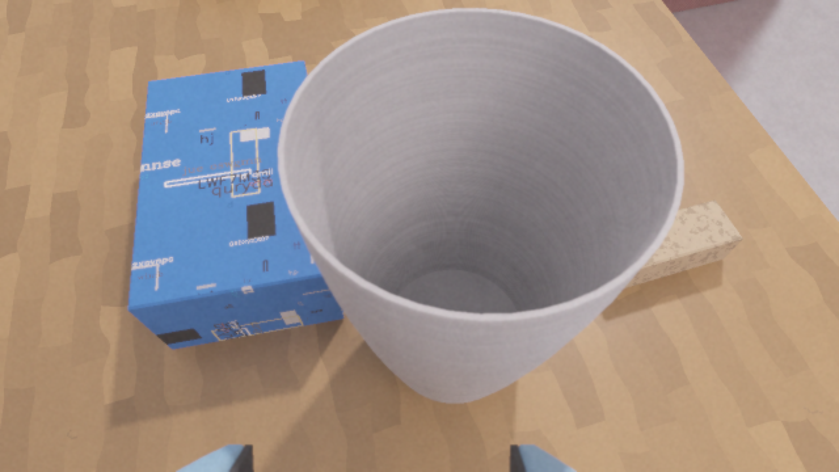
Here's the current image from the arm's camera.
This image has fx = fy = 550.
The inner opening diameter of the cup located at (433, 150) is 8.0 centimeters.
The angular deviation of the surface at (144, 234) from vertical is 90 degrees.
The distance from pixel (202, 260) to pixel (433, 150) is 8.6 centimeters.
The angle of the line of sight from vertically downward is 31 degrees.
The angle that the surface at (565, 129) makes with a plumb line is 5 degrees.
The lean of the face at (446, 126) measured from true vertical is 7 degrees.
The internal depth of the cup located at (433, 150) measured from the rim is 10.8 centimeters.
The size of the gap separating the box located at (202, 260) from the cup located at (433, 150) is 1.0 centimeters.
